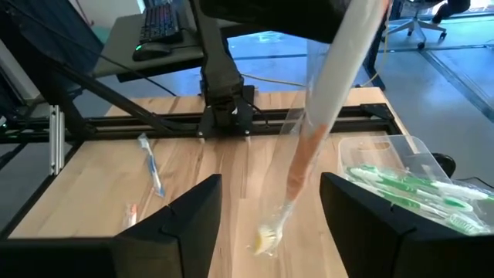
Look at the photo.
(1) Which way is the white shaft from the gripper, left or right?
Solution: right
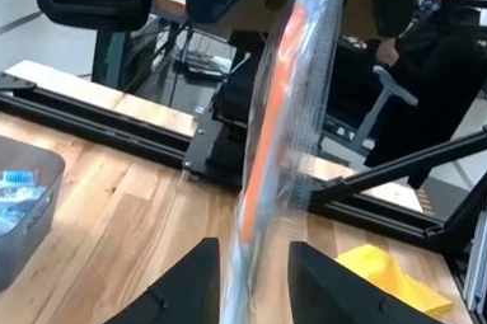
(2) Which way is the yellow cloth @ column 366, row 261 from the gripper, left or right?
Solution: right
